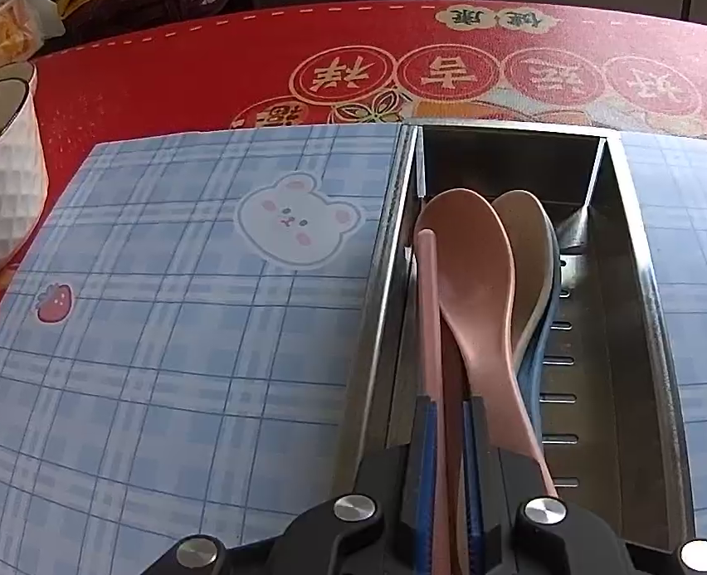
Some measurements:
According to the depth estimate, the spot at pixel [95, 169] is 0.306 meters from the camera.
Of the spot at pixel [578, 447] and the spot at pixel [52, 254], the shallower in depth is the spot at pixel [578, 447].
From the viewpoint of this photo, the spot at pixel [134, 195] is 0.281 meters away.
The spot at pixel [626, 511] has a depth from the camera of 0.134 meters.
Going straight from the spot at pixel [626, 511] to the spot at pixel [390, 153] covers 0.207 meters.
